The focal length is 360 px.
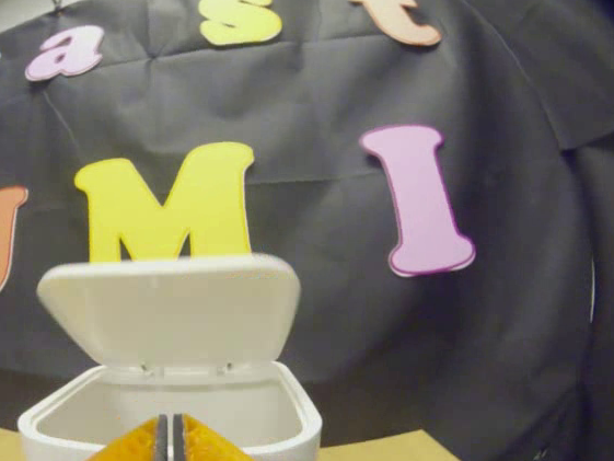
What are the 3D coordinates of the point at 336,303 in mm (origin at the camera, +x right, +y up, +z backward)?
(53, -132, -565)

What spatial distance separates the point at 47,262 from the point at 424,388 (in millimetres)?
769

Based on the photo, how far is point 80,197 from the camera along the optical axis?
0.562 m

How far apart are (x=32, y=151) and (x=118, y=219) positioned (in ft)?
1.006

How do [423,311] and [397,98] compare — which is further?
[397,98]

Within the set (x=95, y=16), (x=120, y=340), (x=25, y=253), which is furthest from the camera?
(x=95, y=16)

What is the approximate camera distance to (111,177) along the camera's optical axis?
0.572 meters

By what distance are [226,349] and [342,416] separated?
0.384 m

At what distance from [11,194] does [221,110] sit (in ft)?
1.620

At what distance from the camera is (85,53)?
0.640 metres

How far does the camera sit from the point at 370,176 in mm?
614

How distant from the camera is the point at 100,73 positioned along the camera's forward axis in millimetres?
631

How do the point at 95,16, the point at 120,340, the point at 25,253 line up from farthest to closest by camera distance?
1. the point at 95,16
2. the point at 25,253
3. the point at 120,340

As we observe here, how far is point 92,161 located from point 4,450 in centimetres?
69.7

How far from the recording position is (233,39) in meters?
0.684

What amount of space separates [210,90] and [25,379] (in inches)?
30.60

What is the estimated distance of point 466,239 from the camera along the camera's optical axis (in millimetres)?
573

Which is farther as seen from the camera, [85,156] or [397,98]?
[397,98]

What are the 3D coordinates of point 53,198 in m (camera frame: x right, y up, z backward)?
(-0.487, 0.085, -0.555)

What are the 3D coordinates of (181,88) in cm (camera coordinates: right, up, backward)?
(-23.2, 34.2, -64.2)

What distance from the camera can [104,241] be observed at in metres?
0.548

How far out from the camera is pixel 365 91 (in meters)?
0.663
